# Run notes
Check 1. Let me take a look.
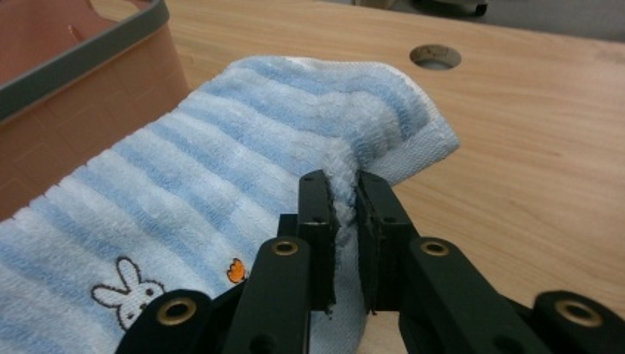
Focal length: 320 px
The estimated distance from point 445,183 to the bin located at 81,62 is 10 in.
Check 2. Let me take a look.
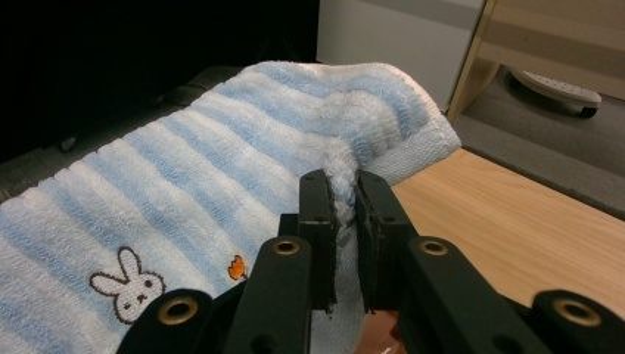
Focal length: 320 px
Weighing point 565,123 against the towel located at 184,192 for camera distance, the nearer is the towel located at 184,192.
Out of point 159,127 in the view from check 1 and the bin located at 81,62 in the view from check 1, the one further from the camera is the bin located at 81,62 in the view from check 1.
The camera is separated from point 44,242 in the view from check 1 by 4 in.
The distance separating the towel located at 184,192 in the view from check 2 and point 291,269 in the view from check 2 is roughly 3 in.
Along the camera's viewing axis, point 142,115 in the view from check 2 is 53 in out.
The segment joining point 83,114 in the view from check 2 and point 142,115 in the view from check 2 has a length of 9 in.
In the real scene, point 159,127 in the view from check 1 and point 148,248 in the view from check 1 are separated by 3 in, point to point.
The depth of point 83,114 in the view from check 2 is 45 in.
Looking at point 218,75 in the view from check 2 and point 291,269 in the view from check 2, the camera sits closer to point 291,269 in the view from check 2.
